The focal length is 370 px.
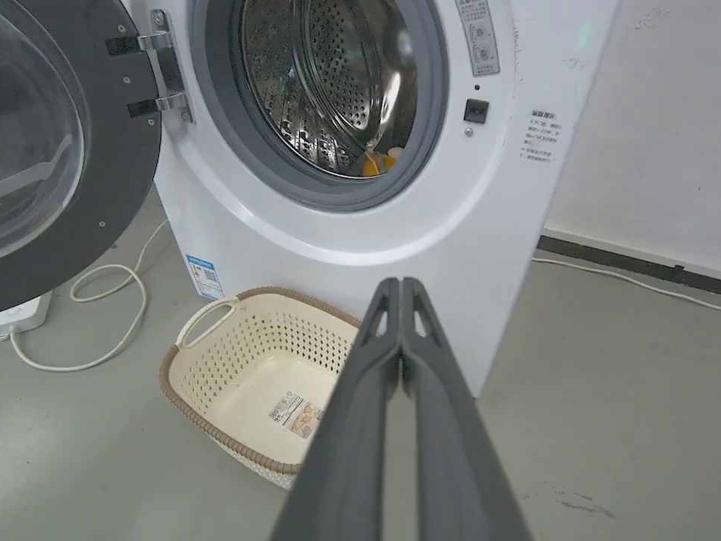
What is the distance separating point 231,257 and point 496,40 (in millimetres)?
536

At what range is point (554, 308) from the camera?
2.654 ft

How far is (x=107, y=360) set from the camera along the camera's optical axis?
72.9 centimetres

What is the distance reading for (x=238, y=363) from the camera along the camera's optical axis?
0.672 metres

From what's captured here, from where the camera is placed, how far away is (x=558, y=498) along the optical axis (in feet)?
1.695

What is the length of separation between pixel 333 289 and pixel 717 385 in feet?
2.500

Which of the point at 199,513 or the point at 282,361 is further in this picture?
the point at 282,361

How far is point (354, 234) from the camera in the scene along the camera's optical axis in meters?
0.537

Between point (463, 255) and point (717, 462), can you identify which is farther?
point (717, 462)

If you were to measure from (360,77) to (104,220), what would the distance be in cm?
55.7

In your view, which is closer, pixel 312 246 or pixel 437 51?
pixel 437 51

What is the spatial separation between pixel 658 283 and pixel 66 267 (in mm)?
1182

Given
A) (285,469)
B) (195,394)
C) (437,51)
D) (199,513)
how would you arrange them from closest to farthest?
(437,51)
(285,469)
(199,513)
(195,394)

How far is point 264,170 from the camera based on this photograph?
0.549m

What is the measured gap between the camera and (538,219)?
381 mm

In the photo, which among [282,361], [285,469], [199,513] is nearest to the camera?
[285,469]

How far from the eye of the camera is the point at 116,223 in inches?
20.84

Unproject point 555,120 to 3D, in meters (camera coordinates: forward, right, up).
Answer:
(0.320, 0.178, 0.138)

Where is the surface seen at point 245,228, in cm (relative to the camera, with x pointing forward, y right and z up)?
(61.5, -18.7, 6.8)

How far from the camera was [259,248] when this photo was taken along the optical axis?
2.068 ft

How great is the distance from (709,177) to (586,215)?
0.825ft

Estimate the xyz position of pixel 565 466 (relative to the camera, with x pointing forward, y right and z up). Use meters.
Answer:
(0.549, 0.322, -0.311)

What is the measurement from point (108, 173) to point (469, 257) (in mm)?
477
